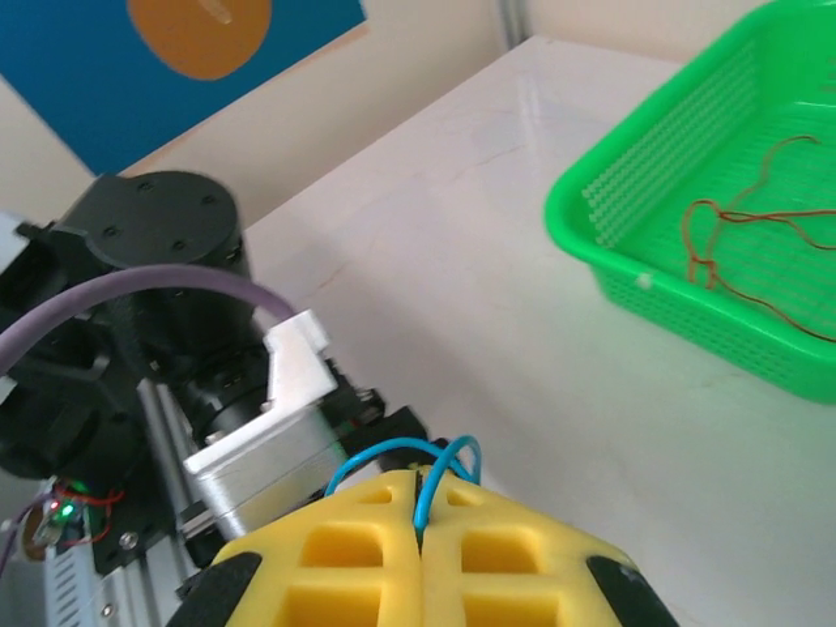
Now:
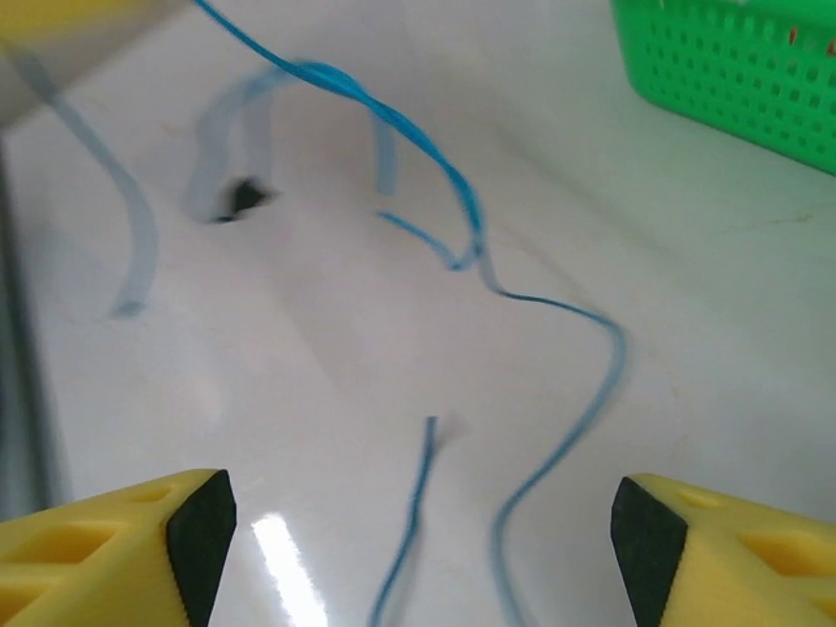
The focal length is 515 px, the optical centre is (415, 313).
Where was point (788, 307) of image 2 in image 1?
[700, 439]
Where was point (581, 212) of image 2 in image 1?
[575, 375]
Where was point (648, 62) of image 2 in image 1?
[608, 287]
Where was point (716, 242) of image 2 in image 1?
[658, 397]
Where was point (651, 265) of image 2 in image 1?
[620, 412]
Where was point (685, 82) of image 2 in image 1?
[631, 300]
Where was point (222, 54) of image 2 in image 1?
[311, 244]
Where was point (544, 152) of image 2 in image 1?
[549, 333]
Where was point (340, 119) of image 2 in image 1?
[407, 302]
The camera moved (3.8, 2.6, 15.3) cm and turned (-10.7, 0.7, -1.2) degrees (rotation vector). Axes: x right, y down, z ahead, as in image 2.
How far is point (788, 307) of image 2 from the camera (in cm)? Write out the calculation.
Same point in image 1: (700, 439)
Lens distortion: small
Corrected for the turn = (700, 439) rotated by (10.7, -0.7, 1.2) degrees = (682, 346)
Shift in x = 682 - 788 = -106 px
Pixels from centre = 682 - 415 = 267 px
Depth = (focal length × move right - pixels from centre × move ahead) / shift = (515 × 3.8 - 267 × 15.3) / (-106) = (1957 - 4085.1) / (-106) = -2128.1 / (-106) = 20.1 cm
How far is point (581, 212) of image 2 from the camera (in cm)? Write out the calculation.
Same point in image 1: (575, 375)
Lens distortion: small
Corrected for the turn = (575, 375) rotated by (10.7, -0.7, 1.2) degrees = (567, 282)
Shift in y = 282 - 212 = 70 px
Pixels from centre = 282 - 313 = -31 px
Depth = (focal length × move down - pixels from centre × move ahead) / shift = (515 × 2.6 - (-31) × 15.3) / 70 = (1339 - (-474.3)) / 70 = 1813.3 / 70 = 25.9 cm
